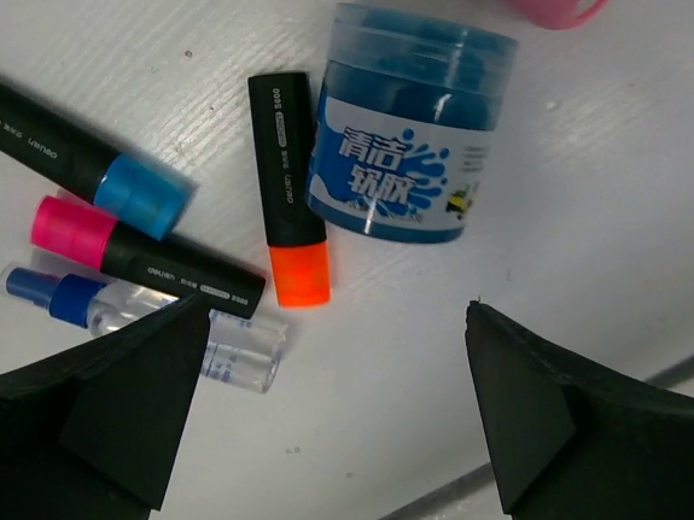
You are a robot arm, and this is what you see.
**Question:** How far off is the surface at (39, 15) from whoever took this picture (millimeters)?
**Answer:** 187 mm.

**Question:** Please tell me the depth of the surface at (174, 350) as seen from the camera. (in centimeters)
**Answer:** 12.3 cm.

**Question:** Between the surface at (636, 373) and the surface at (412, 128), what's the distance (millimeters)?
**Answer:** 217 mm.

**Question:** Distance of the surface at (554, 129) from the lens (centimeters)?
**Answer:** 20.8 cm.

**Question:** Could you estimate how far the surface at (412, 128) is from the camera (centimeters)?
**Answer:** 14.5 cm.

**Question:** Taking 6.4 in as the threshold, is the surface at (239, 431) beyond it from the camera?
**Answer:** Yes.

